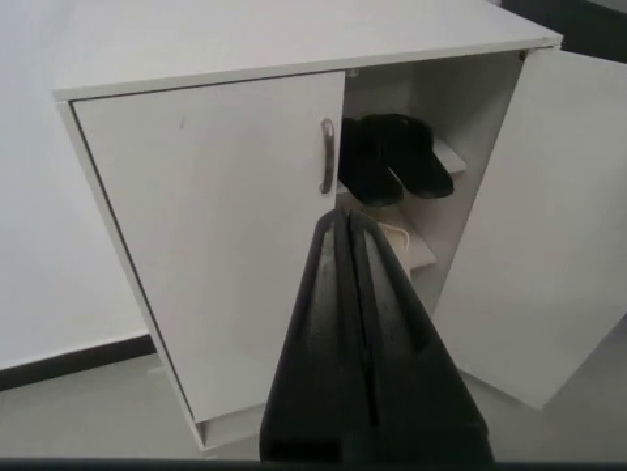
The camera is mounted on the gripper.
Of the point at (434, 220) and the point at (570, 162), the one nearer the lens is the point at (570, 162).
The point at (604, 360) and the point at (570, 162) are 0.909 m apart.
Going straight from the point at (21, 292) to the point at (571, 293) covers 1.066 m.
